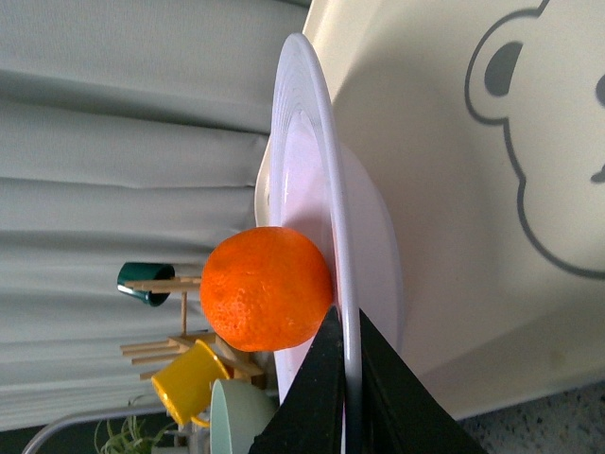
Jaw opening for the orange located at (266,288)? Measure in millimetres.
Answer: 55 millimetres
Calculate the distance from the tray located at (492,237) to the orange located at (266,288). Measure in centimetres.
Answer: 8.1 centimetres
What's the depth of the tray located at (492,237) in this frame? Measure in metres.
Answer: 0.117 metres
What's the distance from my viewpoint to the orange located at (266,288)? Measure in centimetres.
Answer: 14.5 centimetres
